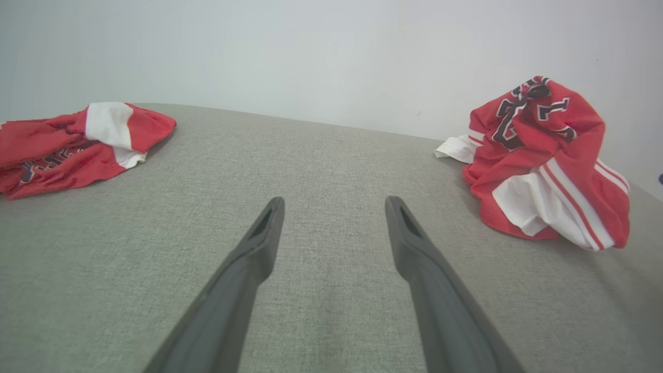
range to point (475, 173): 29.3 centimetres
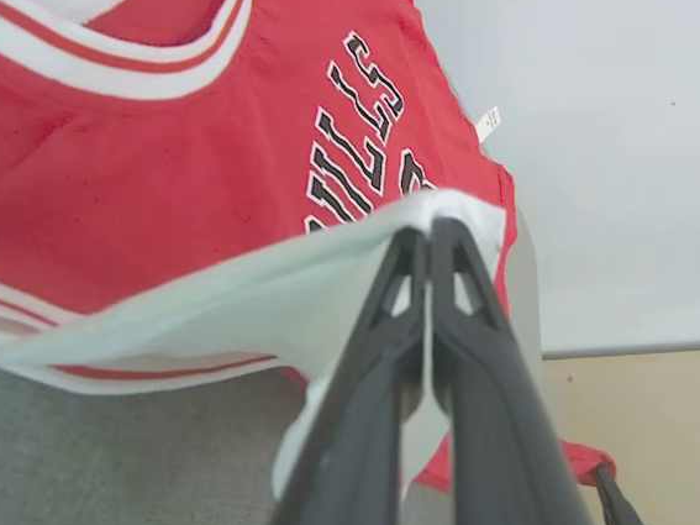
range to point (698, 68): 61.9 centimetres
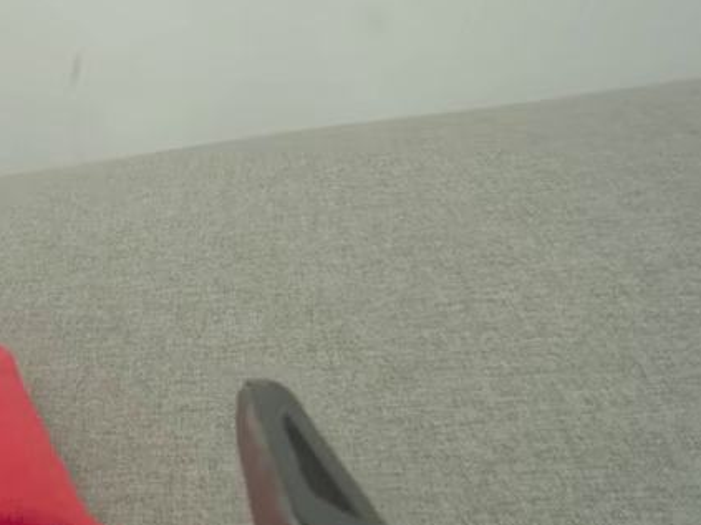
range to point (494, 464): 19.5 centimetres
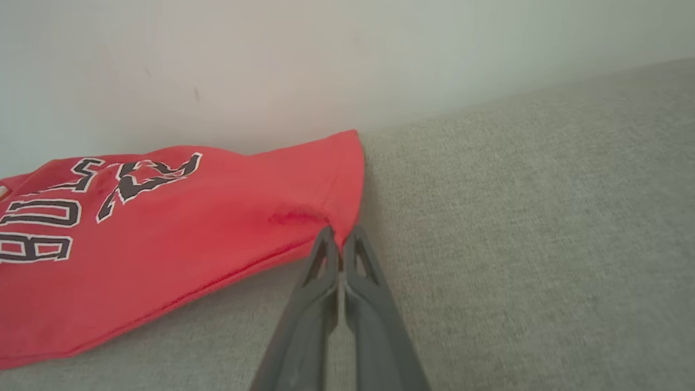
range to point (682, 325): 11.1 centimetres
